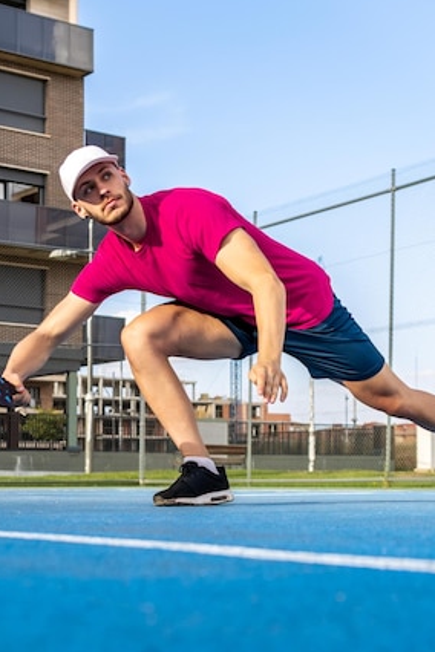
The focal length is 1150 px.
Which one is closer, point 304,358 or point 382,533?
point 382,533

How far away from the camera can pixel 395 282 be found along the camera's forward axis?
11957 millimetres

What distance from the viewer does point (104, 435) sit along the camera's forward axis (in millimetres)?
29571

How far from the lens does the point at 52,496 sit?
7.20 m

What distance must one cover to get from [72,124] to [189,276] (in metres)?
24.3

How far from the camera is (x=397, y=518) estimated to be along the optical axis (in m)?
3.97

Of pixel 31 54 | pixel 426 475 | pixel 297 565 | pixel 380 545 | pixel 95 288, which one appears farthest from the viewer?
pixel 31 54

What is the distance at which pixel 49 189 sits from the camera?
2715 centimetres

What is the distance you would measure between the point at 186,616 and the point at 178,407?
337 cm

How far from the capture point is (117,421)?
107ft

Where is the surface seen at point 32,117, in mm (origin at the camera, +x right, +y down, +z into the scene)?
(-4397, -4982, 27402)

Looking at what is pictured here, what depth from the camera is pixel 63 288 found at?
86.7 feet

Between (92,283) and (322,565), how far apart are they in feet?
9.84

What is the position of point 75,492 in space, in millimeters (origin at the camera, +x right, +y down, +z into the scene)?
(-1059, 1242, 8664)

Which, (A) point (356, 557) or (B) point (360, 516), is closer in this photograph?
(A) point (356, 557)

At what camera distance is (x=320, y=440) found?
69.2ft

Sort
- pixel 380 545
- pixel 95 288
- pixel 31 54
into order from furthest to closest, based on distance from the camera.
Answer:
pixel 31 54
pixel 95 288
pixel 380 545

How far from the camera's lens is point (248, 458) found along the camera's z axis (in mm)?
13633

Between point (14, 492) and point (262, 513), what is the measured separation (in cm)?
477

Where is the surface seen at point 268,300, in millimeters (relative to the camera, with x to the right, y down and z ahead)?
(173, -85, 3876)

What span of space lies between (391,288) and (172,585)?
1028 cm

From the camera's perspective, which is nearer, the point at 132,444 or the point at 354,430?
the point at 354,430

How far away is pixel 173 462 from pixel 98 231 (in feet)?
20.8
